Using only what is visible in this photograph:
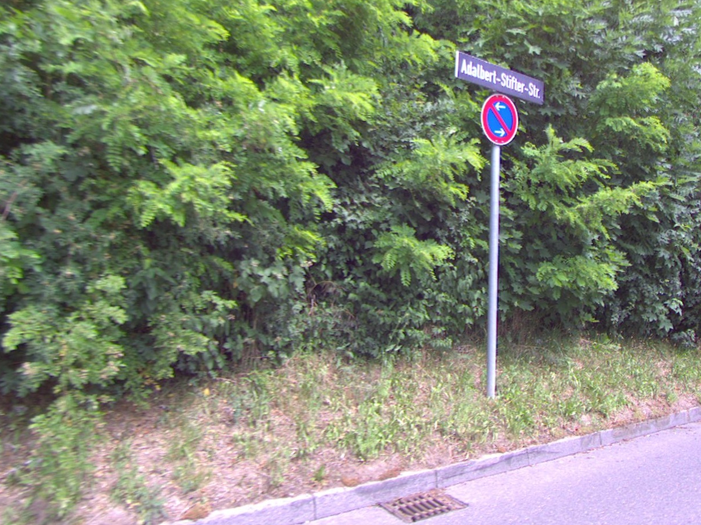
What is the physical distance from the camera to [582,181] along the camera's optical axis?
6126mm

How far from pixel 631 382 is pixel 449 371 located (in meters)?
2.29

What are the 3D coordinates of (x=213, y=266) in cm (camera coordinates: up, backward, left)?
(-3, -412, 99)

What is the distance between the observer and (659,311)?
23.7 ft

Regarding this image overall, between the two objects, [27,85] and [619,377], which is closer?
[27,85]

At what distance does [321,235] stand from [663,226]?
14.0 feet

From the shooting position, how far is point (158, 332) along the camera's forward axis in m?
3.58

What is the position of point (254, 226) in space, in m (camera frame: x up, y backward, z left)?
(0.26, -4.33, 0.73)

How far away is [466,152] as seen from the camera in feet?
14.6

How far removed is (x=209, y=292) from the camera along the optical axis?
4228 mm

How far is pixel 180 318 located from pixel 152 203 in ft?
2.64

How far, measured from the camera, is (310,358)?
478 centimetres

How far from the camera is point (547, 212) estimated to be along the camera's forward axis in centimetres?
568

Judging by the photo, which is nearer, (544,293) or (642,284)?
(544,293)

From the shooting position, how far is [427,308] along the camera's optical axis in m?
5.37

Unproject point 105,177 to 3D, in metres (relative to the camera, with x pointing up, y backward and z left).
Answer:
(0.49, -3.46, 1.47)

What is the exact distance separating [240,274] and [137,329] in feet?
2.85

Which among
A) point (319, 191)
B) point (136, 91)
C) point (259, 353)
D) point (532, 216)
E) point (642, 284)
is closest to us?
point (136, 91)

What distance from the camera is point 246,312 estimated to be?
470 cm

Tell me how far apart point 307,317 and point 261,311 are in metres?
0.43

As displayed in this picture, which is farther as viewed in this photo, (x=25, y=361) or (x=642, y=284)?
(x=642, y=284)

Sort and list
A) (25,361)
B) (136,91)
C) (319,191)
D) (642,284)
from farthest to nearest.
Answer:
(642,284) > (319,191) > (25,361) > (136,91)

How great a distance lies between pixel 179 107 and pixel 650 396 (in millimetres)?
5416
